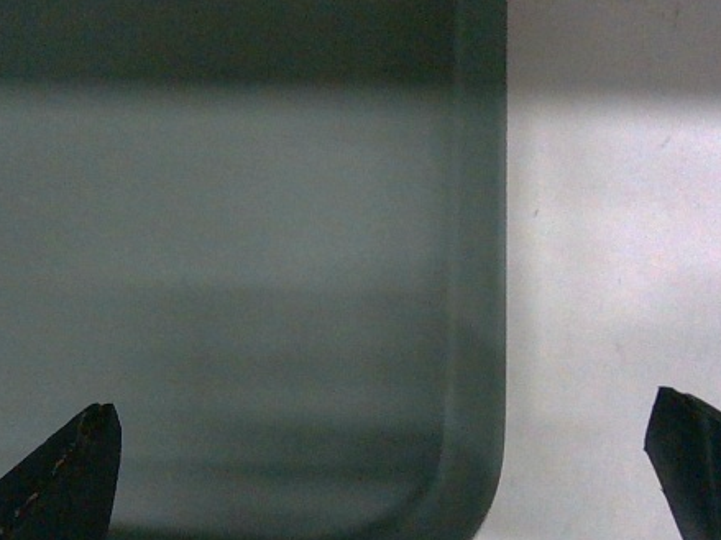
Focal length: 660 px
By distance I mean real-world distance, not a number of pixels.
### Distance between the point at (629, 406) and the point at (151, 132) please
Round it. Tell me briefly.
Somewhere around 5 in.

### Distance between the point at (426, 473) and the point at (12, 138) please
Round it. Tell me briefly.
Somewhere around 5 in.

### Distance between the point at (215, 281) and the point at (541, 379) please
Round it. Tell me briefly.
Somewhere around 3 in.

